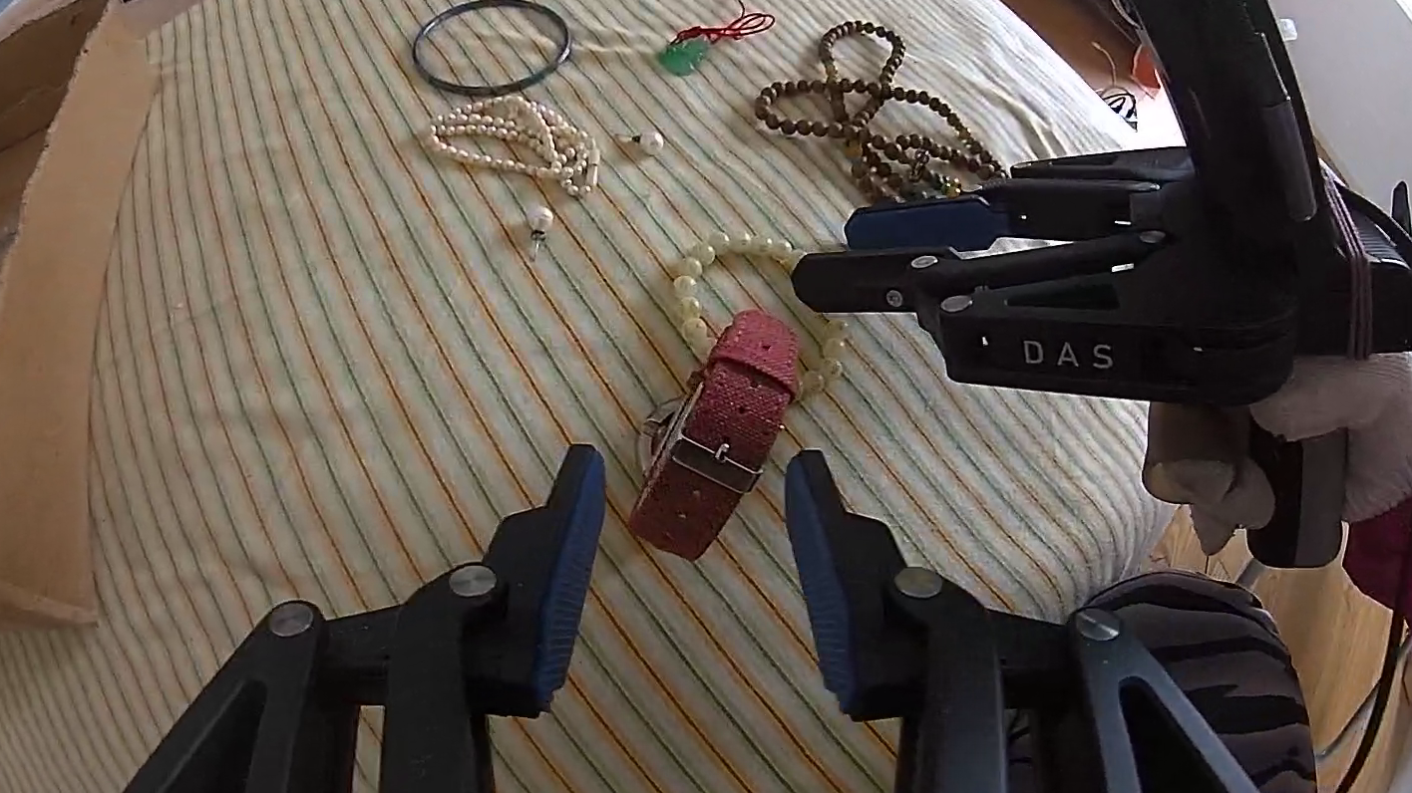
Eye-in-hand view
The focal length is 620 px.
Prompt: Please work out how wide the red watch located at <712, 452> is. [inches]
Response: 0.8 in

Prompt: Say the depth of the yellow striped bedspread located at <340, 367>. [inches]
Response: 6.4 in

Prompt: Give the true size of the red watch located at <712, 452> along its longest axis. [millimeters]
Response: 63 mm

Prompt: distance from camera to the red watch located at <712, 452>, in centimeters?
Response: 12.5 cm

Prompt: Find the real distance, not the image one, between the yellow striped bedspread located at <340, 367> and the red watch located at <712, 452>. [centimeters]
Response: 11.6 cm

